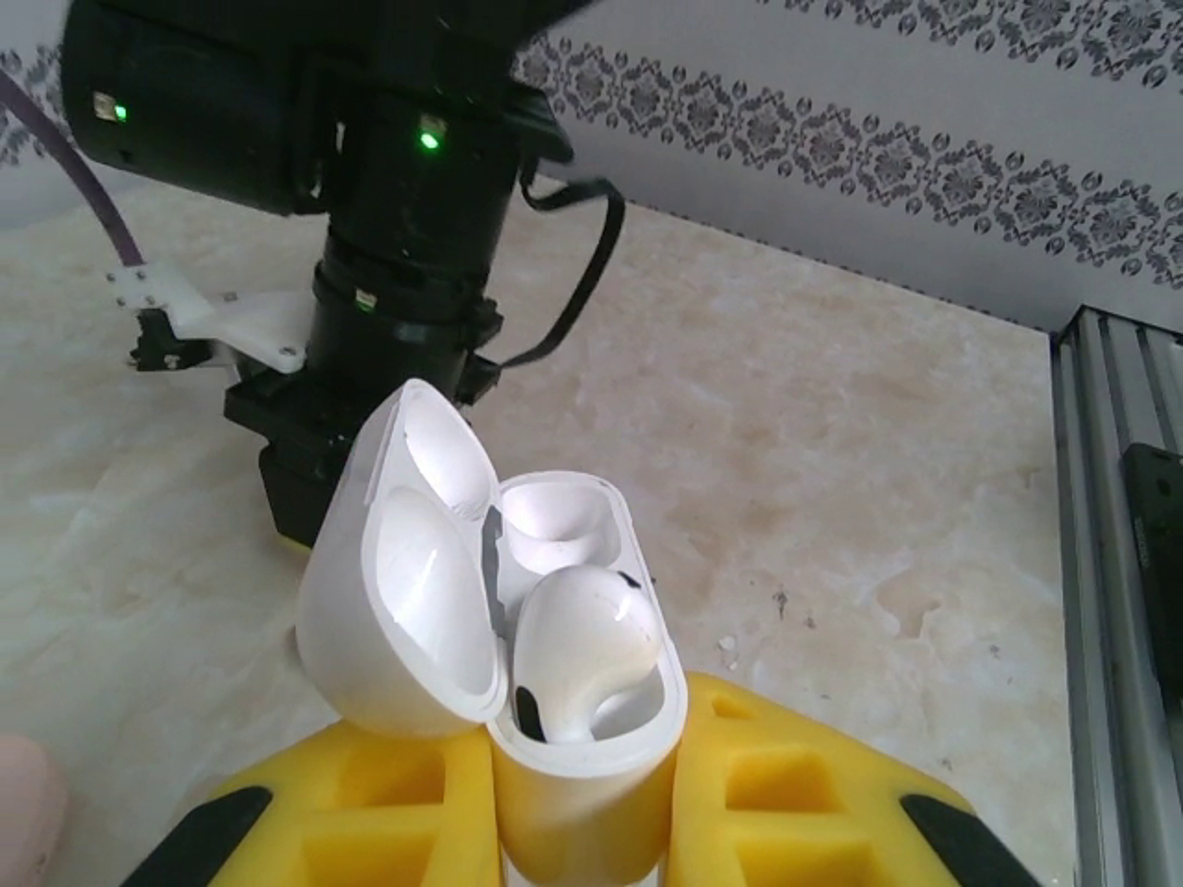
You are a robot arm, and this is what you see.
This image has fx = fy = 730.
[request] Moving the lid which way, left or right, would make it less off-centre in the picture?
[reply] Right
[request] Which side of the frame, right or left, would you cut away to lose the lid while keeping the white earbud located at [588, 627]?
[reply] Left
